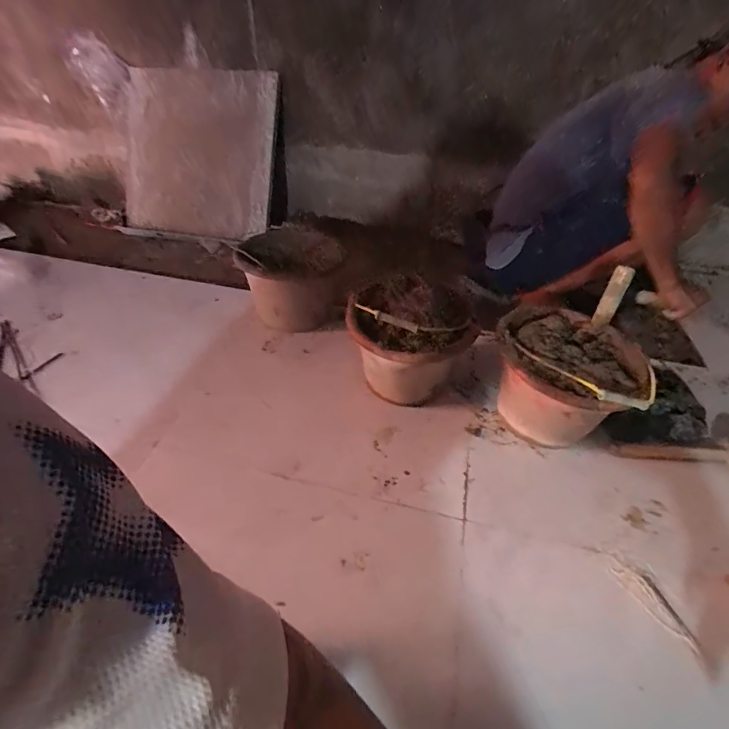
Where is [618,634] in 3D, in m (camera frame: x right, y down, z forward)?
(0.348, 0.370, 0.571)

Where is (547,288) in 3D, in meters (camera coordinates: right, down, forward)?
(0.492, -0.206, 1.125)

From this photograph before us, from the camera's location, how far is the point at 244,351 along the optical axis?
1012 millimetres

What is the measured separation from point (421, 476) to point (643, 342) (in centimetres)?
70.1

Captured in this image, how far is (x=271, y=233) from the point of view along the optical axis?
1110 millimetres

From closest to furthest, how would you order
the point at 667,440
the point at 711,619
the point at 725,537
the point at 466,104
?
1. the point at 711,619
2. the point at 725,537
3. the point at 667,440
4. the point at 466,104

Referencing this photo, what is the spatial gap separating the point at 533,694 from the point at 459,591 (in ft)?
0.462

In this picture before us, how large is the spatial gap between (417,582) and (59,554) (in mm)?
601

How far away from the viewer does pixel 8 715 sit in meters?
0.098

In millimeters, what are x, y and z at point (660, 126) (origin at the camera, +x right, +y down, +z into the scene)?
(643, -517, 907)

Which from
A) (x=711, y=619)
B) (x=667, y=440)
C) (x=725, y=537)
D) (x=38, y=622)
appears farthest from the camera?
(x=667, y=440)

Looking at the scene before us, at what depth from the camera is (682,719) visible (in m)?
0.503

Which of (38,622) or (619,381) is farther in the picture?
(619,381)

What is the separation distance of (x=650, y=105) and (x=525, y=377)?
66.3 centimetres

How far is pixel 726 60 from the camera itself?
83.2cm

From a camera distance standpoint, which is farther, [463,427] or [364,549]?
[463,427]

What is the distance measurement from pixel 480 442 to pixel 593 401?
0.238 meters

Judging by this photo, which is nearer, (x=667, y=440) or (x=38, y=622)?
(x=38, y=622)

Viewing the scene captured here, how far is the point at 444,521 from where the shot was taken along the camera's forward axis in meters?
0.706

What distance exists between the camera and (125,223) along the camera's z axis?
1640 mm

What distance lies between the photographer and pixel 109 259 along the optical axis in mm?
1506

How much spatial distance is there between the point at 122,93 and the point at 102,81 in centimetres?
7.7

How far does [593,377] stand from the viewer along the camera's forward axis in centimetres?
68.9
